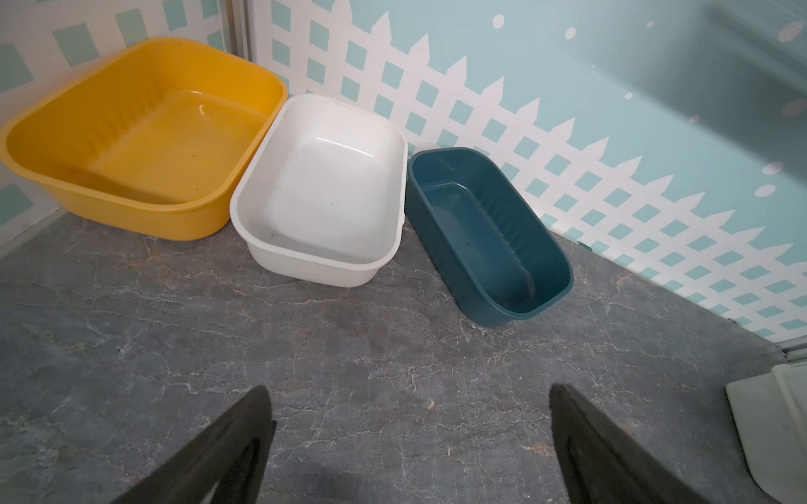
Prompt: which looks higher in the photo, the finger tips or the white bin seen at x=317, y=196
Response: the white bin seen at x=317, y=196

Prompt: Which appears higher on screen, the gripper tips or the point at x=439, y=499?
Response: the gripper tips

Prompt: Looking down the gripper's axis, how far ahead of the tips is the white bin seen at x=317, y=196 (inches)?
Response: 11.7 in

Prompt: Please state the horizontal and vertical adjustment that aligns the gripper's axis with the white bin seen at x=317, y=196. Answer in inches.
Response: 4.6 in to the left, 1.1 in down

